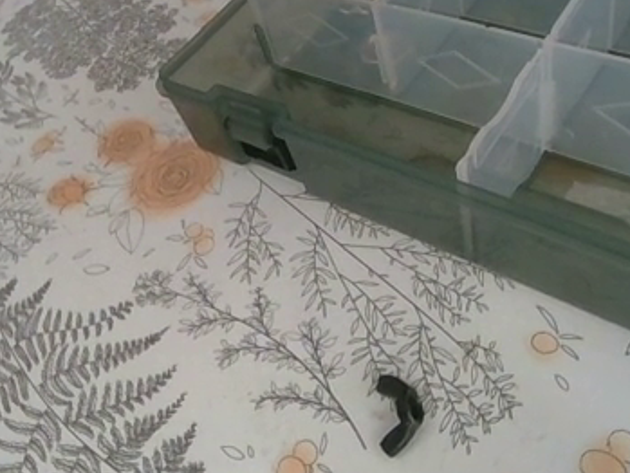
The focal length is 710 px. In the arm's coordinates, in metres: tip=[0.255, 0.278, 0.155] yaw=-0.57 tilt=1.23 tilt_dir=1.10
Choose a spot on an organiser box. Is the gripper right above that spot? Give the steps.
Organiser box: pixel (430, 179)
Spot straight below the gripper: below the image
Gap right in the image: about 0.025 m
Gap up in the image: about 0.123 m
Image right, in the arm's axes = (cos(yaw), sin(yaw)) = (cos(-0.57), sin(-0.57)) = (0.842, -0.540)
Image up, in the arm's axes = (-sin(yaw), cos(yaw)) = (0.540, 0.842)
Move = gap right * image right + gap up * image up = 0.025 * (0.842, -0.540) + 0.123 * (0.540, 0.842) = (0.087, 0.090) m
New position = tip + move = (0.255, 0.278) + (0.087, 0.090) = (0.342, 0.368) m
Length of the move = sqrt(0.087^2 + 0.090^2) = 0.125 m
Lined up (within 0.02 m)? 0.125 >= 0.02, so no
